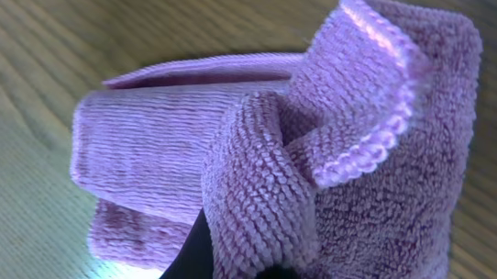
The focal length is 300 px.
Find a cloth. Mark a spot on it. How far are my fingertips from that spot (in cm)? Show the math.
Where the fingertips would meet: at (224, 221), depth: about 9.5 cm
Cloth: at (310, 141), depth: about 7.7 cm
Ahead = object depth - fingertip depth = 7.7 - 9.5 = -1.8 cm
Right of the fingertips: about 2.2 cm
Down from the fingertips: about -2.7 cm
Distance = sqrt(ahead^2 + right^2 + down^2) = sqrt((-1.8)^2 + 2.2^2 + (-2.7)^2) = 3.9 cm
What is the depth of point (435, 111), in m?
0.091
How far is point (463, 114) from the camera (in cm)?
9.3
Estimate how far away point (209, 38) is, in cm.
16.5
